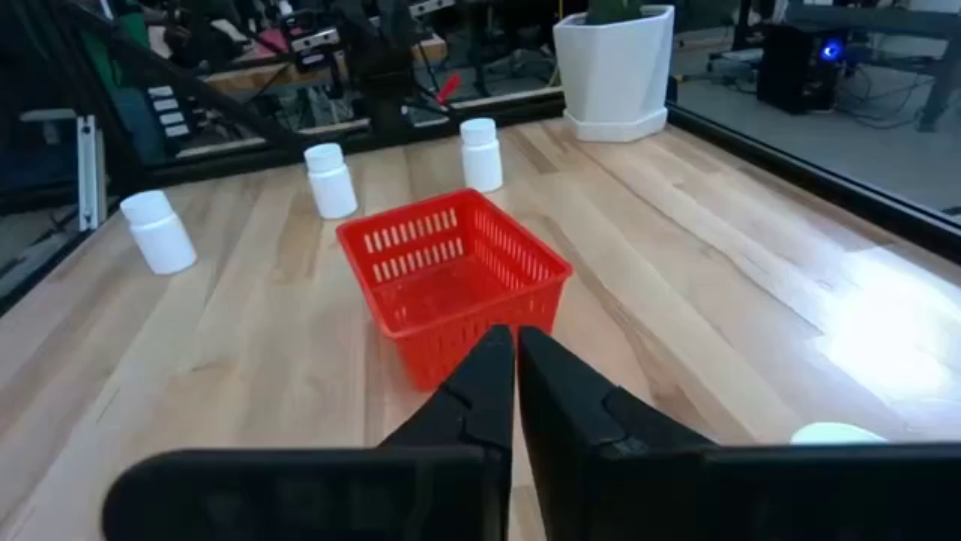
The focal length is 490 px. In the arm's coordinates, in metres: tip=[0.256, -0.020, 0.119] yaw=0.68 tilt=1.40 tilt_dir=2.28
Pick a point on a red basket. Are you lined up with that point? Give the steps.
Red basket: pixel (458, 272)
Going straight down, the gripper lands: below the image
Gap right in the image ≈ -0.047 m
Gap up in the image ≈ 0.247 m
Image right, in the arm's axes = (cos(yaw), sin(yaw)) = (cos(0.68), sin(0.68)) = (0.778, 0.629)
Image up, in the arm's axes = (-sin(yaw), cos(yaw)) = (-0.629, 0.778)
Move = gap right × image right + gap up × image up = -0.047 × (0.778, 0.629) + 0.247 × (-0.629, 0.778) = (-0.192, 0.163) m
Target = tip + move = (0.256, -0.020) + (-0.192, 0.163) = (0.064, 0.143) m
Length of the move = √((-0.192)² + 0.163²) = 0.252 m
Lined up (within 0.02 m)? 0.252 ≥ 0.02, so no
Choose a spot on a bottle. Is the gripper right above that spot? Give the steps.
Bottle: pixel (328, 172)
Going straight down, the gripper lands: below the image
Gap right in the image ≈ -0.176 m
Gap up in the image ≈ 0.389 m
Image right, in the arm's axes = (cos(yaw), sin(yaw)) = (cos(0.68), sin(0.68)) = (0.778, 0.629)
Image up, in the arm's axes = (-sin(yaw), cos(yaw)) = (-0.629, 0.778)
Move = gap right × image right + gap up × image up = -0.176 × (0.778, 0.629) + 0.389 × (-0.629, 0.778) = (-0.382, 0.192) m
Target = tip + move = (0.256, -0.020) + (-0.382, 0.192) = (-0.126, 0.172) m
Length of the move = √((-0.382)² + 0.192²) = 0.428 m
Lined up (within 0.02 m)? 0.428 ≥ 0.02, so no
